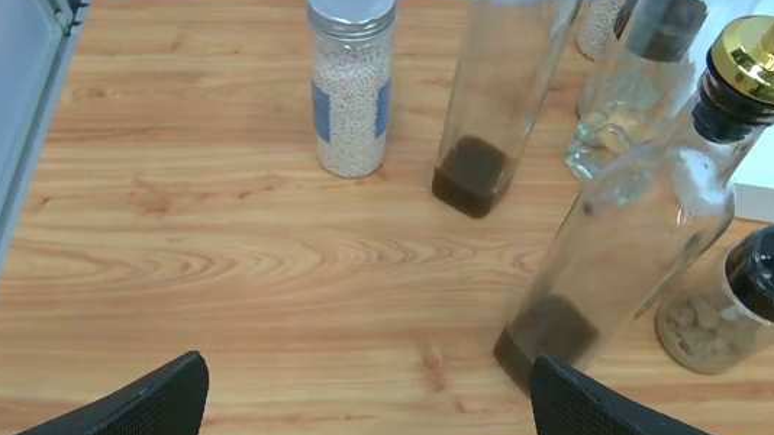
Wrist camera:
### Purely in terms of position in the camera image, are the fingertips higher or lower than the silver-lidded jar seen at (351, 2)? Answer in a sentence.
In the camera image, the fingertips appear lower than the silver-lidded jar seen at (351, 2).

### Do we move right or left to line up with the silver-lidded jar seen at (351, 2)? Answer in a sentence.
Measured against the claw, the silver-lidded jar seen at (351, 2) lies left.

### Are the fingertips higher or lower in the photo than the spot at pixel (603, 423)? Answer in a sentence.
In the photo, the fingertips appear higher than the spot at pixel (603, 423).

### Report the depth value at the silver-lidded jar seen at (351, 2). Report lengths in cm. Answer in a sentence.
The depth at the silver-lidded jar seen at (351, 2) is 35.7 cm.

